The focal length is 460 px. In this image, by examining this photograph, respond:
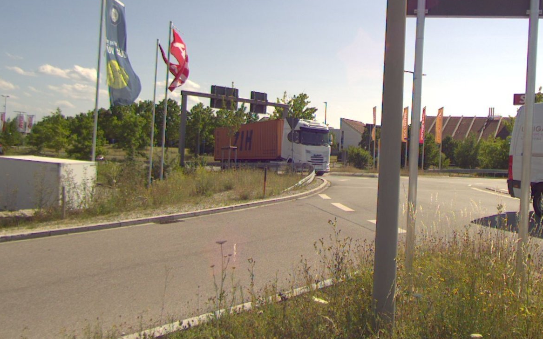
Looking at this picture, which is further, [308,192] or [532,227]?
[308,192]

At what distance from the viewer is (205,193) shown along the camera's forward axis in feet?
47.2

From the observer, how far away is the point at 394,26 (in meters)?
2.99

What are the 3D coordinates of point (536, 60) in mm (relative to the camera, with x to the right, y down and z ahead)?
(2234, -882, 3642)

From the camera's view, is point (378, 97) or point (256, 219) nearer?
point (378, 97)

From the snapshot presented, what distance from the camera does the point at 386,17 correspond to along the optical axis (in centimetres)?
303

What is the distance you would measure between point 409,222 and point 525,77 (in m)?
5.10

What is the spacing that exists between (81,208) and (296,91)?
5947 cm

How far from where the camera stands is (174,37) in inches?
854

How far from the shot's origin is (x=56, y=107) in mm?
46937

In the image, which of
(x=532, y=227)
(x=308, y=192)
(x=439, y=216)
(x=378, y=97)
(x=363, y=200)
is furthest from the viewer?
(x=308, y=192)

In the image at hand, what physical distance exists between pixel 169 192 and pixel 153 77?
43.5 feet

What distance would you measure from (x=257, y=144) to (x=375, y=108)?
3377 cm

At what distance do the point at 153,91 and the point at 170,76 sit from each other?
172 inches

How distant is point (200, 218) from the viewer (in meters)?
9.14

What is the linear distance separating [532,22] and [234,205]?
8.25 metres

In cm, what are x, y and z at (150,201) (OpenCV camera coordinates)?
(-316, 80, 1252)

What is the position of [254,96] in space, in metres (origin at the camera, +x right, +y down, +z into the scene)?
(-1.66, -7.10, 46.60)

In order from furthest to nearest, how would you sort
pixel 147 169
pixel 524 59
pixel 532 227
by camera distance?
pixel 147 169 > pixel 532 227 > pixel 524 59

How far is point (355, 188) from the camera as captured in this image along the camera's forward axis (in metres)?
15.8

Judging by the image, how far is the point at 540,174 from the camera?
32.3 ft

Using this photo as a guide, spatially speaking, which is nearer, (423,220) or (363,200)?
(423,220)

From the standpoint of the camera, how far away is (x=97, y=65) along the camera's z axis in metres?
17.4
